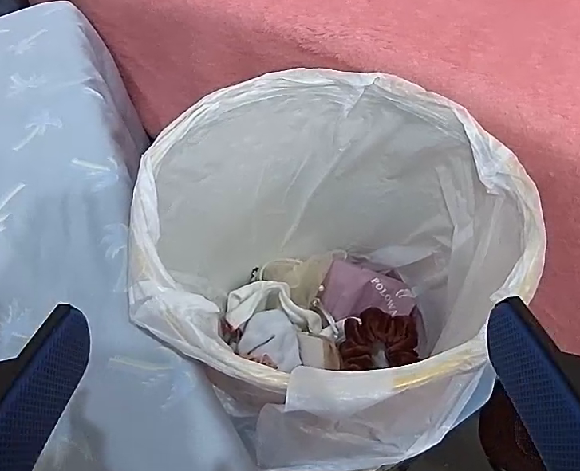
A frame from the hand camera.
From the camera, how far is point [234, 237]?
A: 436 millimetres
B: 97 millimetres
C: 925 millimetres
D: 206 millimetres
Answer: A: 436 millimetres
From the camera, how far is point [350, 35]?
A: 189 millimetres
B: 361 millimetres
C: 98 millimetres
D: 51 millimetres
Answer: B: 361 millimetres
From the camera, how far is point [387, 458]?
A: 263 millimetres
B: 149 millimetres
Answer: A: 263 millimetres
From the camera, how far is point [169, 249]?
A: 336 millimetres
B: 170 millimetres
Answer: A: 336 millimetres
